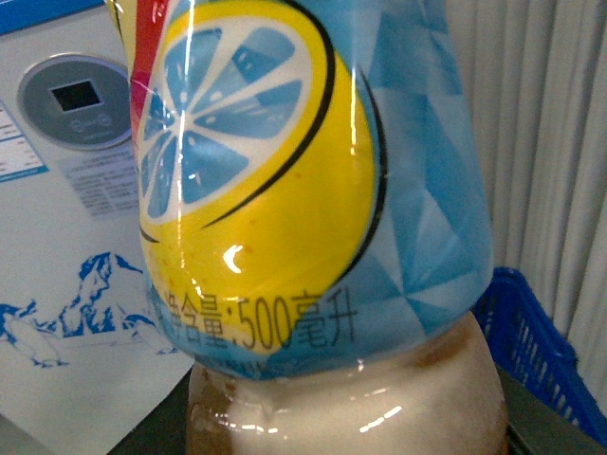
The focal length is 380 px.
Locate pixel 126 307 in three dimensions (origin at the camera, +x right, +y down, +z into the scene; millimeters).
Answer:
(-191, 81, 404)

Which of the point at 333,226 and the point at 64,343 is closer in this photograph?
the point at 333,226

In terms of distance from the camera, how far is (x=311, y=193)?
6.5cm

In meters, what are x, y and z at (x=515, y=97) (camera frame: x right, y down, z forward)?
(0.275, -0.176, 0.487)

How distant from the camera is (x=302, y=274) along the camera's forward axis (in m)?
0.066

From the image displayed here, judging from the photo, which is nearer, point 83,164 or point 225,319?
point 225,319

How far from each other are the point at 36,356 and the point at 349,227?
55.2 centimetres

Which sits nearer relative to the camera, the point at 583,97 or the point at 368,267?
the point at 368,267

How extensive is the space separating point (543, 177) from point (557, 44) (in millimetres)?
158

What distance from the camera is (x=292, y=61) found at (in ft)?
0.208

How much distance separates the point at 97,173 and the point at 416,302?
0.316 meters

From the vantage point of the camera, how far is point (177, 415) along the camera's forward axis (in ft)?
0.223

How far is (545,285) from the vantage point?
53.4 centimetres

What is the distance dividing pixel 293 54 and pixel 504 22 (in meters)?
0.526

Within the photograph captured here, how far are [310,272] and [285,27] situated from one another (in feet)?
0.137

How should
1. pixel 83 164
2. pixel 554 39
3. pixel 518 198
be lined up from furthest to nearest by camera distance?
1. pixel 518 198
2. pixel 554 39
3. pixel 83 164

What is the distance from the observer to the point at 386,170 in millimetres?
68

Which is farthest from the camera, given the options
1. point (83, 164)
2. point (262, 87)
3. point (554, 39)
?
point (554, 39)

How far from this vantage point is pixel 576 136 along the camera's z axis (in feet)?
1.324

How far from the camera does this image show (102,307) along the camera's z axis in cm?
40.5

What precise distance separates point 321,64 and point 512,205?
0.590m

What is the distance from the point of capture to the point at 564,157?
430 mm

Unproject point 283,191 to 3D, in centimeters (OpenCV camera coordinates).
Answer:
(-0.4, -0.7, 6.5)
